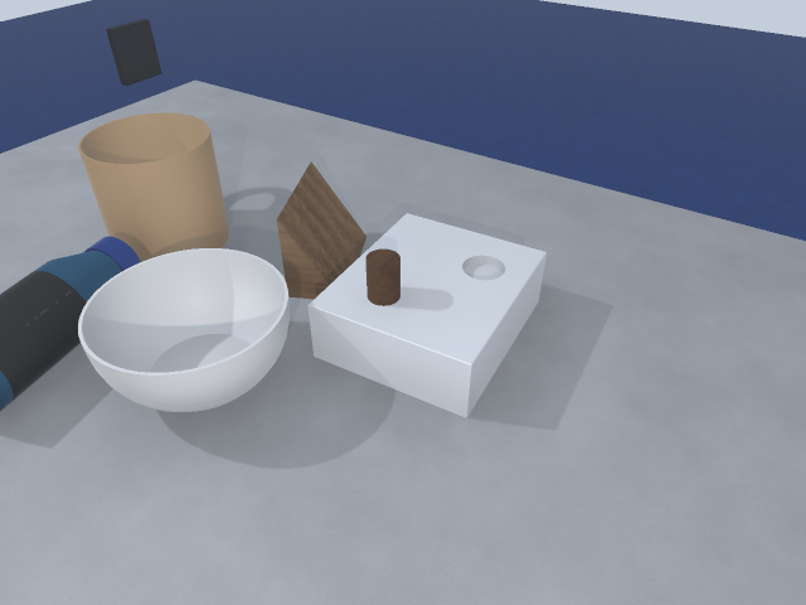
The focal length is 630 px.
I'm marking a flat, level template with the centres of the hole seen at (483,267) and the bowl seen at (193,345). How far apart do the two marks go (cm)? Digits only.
15.2
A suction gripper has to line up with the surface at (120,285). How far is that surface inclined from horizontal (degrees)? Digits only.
87
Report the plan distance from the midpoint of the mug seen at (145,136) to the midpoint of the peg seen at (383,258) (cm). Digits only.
18.1
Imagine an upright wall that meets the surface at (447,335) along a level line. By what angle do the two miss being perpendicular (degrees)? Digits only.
0
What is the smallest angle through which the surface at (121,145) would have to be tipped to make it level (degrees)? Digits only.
90
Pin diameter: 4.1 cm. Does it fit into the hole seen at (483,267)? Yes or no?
No
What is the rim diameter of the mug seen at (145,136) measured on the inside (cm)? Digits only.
7.3
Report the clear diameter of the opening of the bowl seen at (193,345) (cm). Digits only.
9.1
